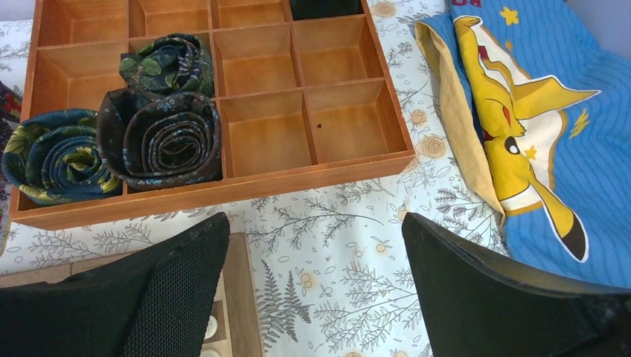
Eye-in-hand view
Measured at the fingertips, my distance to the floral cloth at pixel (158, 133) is 218 mm.
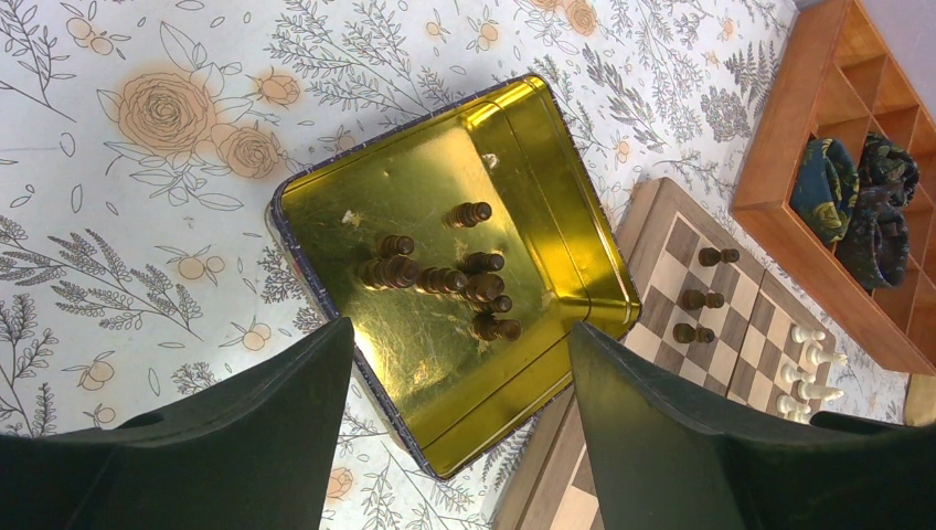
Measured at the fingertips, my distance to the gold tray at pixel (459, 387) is 156 mm.
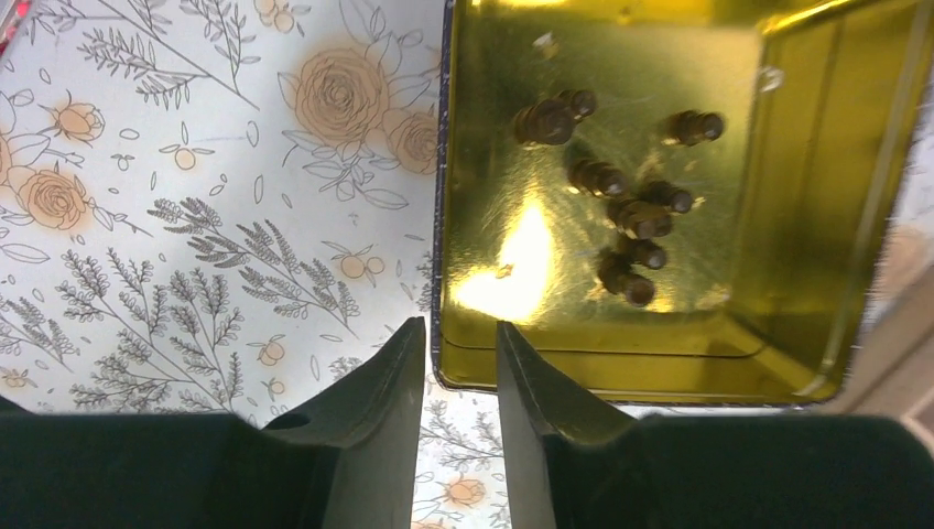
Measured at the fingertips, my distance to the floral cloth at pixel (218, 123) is 150 mm.
